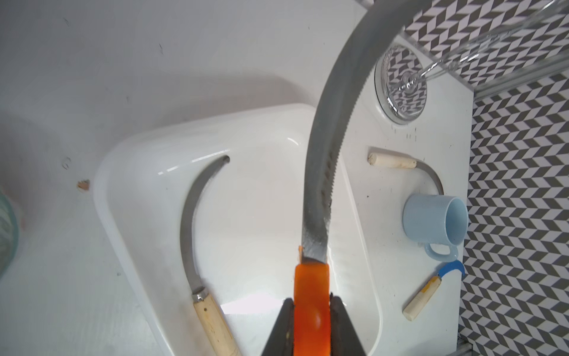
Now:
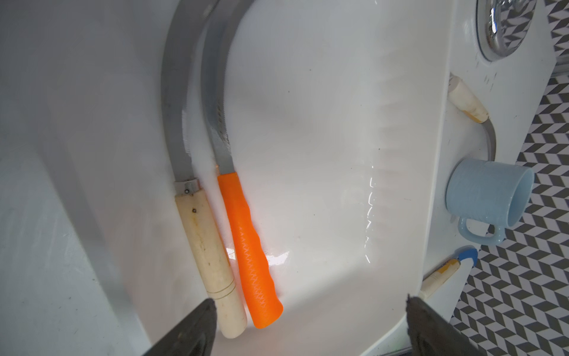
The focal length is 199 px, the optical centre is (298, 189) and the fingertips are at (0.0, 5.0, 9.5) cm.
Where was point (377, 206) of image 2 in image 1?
[338, 260]
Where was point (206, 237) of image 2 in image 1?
[214, 324]
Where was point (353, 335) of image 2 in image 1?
out of view
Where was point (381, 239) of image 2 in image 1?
[349, 283]
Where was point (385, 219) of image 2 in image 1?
[347, 270]
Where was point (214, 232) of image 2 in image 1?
[219, 319]
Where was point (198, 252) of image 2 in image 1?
[210, 335]
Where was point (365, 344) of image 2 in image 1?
out of view
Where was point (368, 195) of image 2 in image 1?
[328, 253]
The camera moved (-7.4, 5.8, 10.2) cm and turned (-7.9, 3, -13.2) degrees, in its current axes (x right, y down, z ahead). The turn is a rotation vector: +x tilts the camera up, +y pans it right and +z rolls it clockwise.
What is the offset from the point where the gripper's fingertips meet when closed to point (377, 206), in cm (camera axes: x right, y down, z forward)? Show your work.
Match in image 1: (338, 260)
Lens distortion: small
Corrected for the turn = (338, 260) rotated by (7.9, -3, 13.2) degrees = (313, 236)
Shift in x = 313 - 377 = -64 px
Pixels from centre = 313 - 298 = 15 px
Depth = (focal length · move right - pixels from centre · move ahead) / shift = (199 · (-7.4) - 15 · 10.2) / (-64) = (-1472.6 - 153) / (-64) = -1625.6 / (-64) = 25.4 cm
Right of the camera ≈ 9.9 cm
Down from the camera ≈ 2.0 cm
From the fingertips = (right, down, depth) - fingertips = (9.9, 2.0, 25.4) - (0.0, 5.0, 9.5) = (9.9, -3.0, 15.9) cm
If I closed now, would that point be between the fingertips? no
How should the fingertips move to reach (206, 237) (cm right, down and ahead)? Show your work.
Match in image 1: (214, 324)
Lens distortion: small, but non-square pixels can throw off triangulation
Depth by eye ≈ 15.5 cm
Right of the camera ≈ -7.3 cm
Down from the camera ≈ 3.6 cm
From the fingertips = (right, down, depth) - fingertips = (-7.3, 3.6, 15.5) - (0.0, 5.0, 9.5) = (-7.3, -1.4, 6.0) cm
If I closed now, would that point be between the fingertips? no
